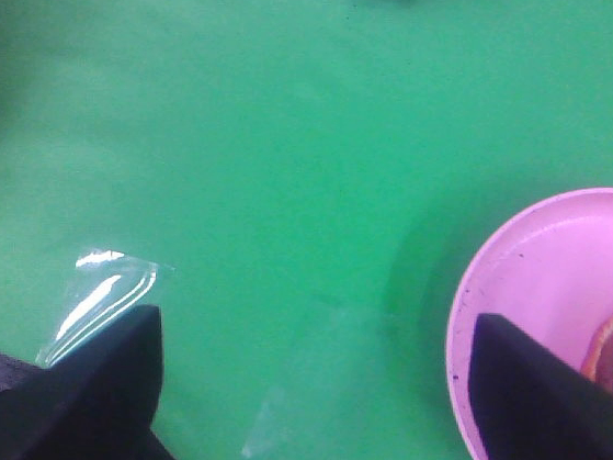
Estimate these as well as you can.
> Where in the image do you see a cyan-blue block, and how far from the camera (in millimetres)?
I don't see the cyan-blue block anywhere in the frame.
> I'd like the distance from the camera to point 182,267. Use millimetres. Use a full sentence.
As far as I can tell, point 182,267 is 353 mm from the camera.
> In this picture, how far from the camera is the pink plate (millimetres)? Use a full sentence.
From where the picture was taken, the pink plate is about 349 mm away.
